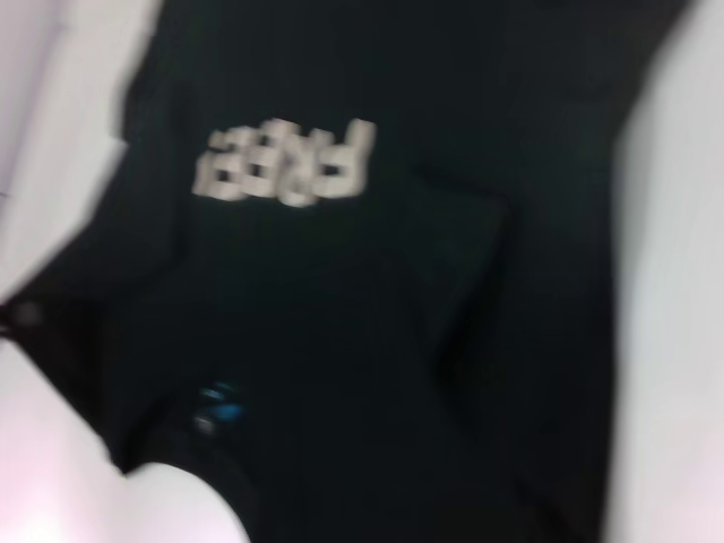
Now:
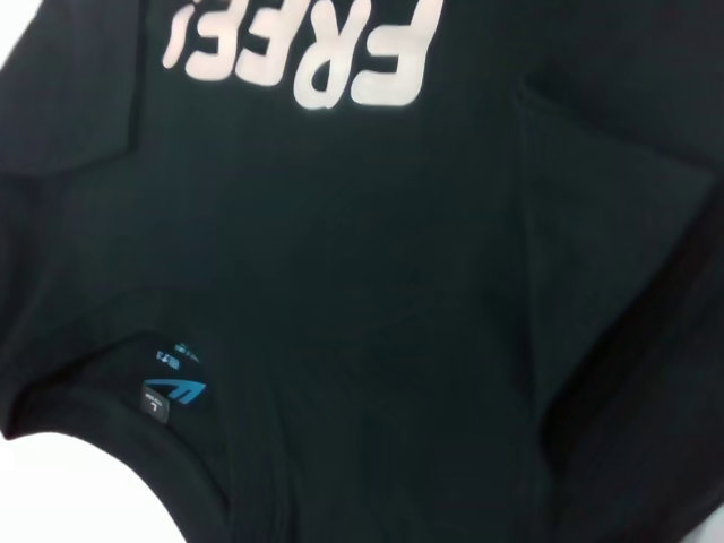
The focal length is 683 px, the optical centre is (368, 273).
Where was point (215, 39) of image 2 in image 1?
[226, 171]
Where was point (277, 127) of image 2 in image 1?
[271, 222]
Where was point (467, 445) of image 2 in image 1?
[400, 401]
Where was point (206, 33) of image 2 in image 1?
[219, 168]
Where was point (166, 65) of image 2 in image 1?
[195, 192]
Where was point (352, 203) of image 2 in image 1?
[320, 262]
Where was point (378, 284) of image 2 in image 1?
[340, 312]
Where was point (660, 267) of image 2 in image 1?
[489, 266]
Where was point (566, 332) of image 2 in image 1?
[445, 316]
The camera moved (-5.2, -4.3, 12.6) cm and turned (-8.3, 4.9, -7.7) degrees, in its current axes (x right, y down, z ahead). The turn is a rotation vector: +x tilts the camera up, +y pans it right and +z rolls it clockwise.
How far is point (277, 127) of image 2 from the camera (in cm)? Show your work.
In image 1: (271, 222)
Lens distortion: small
Without the rotation = (271, 222) rotated by (8.3, -4.9, 7.7) degrees = (222, 102)
Shift in x = 222 - 277 = -55 px
Pixels from centre = 222 - 368 = -146 px
Depth = (focal length * move right - pixels from centre * move ahead) / shift = (683 * (-5.2) - (-146) * 12.6) / (-55) = (-3551.6 - (-1839.6)) / (-55) = -1712 / (-55) = 31.1 cm
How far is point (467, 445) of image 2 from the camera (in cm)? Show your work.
In image 1: (400, 401)
Lens distortion: small
Without the rotation = (400, 401) rotated by (8.3, -4.9, 7.7) degrees = (331, 300)
Shift in y = 300 - 445 = -145 px
Pixels from centre = 300 - 273 = 27 px
Depth = (focal length * move down - pixels from centre * move ahead) / shift = (683 * (-4.3) - 27 * 12.6) / (-145) = (-2936.9 - 340.2) / (-145) = -3277.1 / (-145) = 22.6 cm
